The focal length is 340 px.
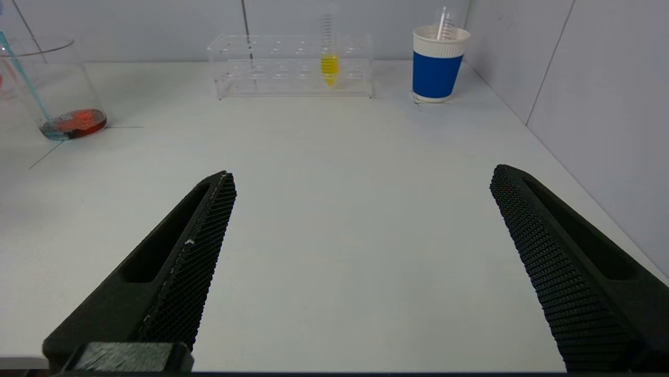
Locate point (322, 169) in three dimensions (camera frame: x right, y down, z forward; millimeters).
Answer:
(-16, -25, 370)

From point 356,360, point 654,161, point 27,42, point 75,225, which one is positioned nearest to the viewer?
point 356,360

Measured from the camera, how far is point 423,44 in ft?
1.478

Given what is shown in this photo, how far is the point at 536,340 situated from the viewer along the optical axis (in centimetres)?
22.0

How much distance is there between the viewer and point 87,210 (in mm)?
320

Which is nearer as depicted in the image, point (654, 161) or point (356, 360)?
point (356, 360)

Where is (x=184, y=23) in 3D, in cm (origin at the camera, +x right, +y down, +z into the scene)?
(-27.9, -30.9, 61.6)

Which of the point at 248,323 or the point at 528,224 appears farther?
the point at 248,323

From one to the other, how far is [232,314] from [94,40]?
66.4cm

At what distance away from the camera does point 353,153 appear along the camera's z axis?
0.396m

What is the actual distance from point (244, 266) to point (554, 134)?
0.370m

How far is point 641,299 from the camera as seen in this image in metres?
0.072

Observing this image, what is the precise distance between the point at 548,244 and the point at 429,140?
34.1cm

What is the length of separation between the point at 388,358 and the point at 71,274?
0.247 meters

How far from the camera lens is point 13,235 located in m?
0.294

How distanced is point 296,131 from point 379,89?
0.182 metres

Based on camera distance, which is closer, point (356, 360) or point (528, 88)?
point (356, 360)

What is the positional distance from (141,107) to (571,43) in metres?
0.555

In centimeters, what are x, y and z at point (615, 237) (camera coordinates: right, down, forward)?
(24.3, 3.9, 29.4)

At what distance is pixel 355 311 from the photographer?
238 millimetres

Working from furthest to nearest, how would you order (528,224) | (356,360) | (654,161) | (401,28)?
1. (401,28)
2. (654,161)
3. (356,360)
4. (528,224)

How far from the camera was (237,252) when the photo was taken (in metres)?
0.280

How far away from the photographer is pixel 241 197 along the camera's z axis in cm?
33.5
